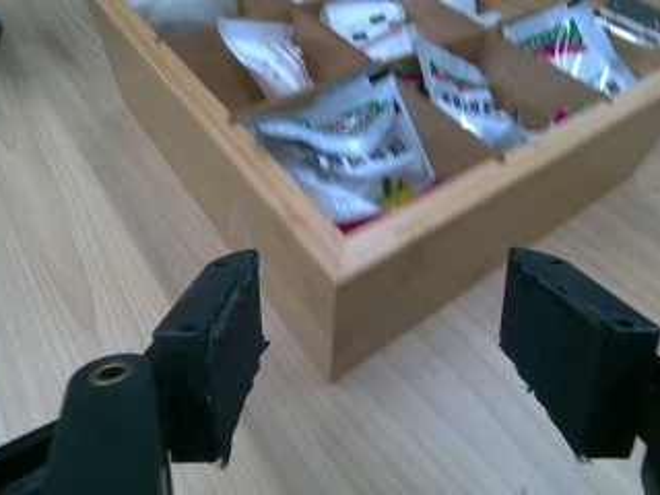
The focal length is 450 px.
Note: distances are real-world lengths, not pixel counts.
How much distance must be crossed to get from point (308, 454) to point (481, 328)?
9.3cm

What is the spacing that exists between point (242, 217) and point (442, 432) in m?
0.11

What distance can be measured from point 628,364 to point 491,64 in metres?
0.19

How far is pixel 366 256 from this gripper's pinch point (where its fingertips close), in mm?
20

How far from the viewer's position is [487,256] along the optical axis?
19.5cm

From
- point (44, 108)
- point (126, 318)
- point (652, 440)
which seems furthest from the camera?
point (44, 108)

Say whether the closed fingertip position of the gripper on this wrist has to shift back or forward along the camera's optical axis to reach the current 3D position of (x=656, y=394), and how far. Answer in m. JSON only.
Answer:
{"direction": "back", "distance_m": 0.049}

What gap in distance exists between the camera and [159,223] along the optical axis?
0.763 ft

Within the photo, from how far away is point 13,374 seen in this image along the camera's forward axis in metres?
0.18

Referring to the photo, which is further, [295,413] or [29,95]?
[29,95]

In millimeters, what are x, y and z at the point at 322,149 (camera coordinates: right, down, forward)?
(-3, -36, 167)

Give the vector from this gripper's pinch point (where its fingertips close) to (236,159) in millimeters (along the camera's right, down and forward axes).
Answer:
(-44, -36, 42)

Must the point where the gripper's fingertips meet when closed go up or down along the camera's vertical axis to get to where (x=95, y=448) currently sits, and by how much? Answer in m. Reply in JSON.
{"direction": "down", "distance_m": 0.017}

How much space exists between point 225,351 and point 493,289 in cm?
16.9

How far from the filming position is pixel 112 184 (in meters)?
0.25

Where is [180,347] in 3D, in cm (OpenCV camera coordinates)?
(-2.3, 1.5, 6.8)

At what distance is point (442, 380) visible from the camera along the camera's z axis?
185mm

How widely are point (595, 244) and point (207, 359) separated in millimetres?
229

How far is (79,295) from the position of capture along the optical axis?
205mm

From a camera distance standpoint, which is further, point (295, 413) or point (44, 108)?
point (44, 108)

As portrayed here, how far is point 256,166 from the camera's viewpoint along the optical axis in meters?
0.15

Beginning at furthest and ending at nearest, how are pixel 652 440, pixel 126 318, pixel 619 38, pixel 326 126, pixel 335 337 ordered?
1. pixel 619 38
2. pixel 126 318
3. pixel 326 126
4. pixel 335 337
5. pixel 652 440

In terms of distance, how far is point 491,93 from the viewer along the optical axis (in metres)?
0.22

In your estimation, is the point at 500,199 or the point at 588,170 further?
the point at 588,170

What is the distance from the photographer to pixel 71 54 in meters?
0.33

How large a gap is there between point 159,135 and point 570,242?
0.23 metres

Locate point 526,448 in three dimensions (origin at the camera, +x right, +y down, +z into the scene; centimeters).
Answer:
(7.6, 7.7, 16.9)
